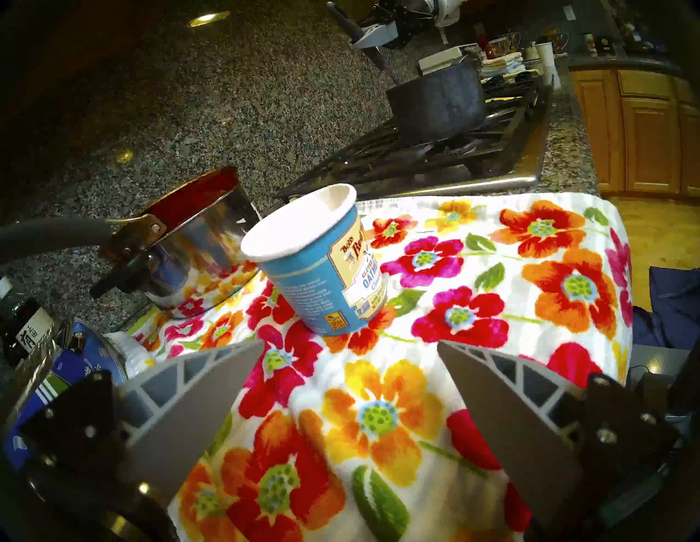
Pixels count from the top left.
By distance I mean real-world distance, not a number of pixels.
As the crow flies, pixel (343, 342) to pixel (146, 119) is 57.5 centimeters.
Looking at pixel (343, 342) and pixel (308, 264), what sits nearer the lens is pixel (308, 264).
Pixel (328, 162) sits 70.8 centimeters from the camera.
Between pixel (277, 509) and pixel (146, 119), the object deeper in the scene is pixel (146, 119).
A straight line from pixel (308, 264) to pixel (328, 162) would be 63.2 centimeters long.
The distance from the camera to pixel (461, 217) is 24.4 centimeters.
